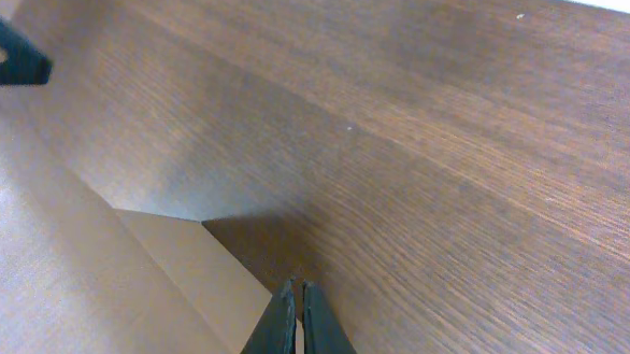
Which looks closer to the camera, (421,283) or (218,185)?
(421,283)

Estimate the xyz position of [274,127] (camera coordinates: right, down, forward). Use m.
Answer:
(-0.039, -0.047, 0.332)

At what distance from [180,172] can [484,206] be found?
292 mm

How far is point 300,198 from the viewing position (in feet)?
0.996

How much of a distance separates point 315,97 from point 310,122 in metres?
0.024

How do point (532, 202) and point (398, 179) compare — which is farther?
point (398, 179)

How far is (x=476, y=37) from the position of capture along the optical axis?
0.894ft

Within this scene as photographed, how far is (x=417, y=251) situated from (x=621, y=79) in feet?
0.561

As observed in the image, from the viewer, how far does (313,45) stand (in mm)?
335

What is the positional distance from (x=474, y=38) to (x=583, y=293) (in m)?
0.190

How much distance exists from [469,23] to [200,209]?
0.291 m

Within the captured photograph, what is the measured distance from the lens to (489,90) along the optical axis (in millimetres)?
260

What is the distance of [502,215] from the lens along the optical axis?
23.8 cm

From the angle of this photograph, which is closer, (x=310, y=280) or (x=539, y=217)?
(x=539, y=217)

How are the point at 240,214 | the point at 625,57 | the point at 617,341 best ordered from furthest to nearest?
1. the point at 240,214
2. the point at 625,57
3. the point at 617,341

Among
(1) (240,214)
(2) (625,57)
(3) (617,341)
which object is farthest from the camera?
(1) (240,214)

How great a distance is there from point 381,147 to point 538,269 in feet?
0.438

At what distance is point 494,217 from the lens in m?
0.240

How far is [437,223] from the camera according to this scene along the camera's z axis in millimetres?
254

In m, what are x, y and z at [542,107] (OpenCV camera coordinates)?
(0.156, -0.048, 0.243)

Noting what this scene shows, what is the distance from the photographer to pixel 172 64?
0.417 m

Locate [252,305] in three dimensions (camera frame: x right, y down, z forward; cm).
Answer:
(-4.5, 9.1, 24.7)

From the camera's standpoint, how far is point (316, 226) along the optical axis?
11.48 inches
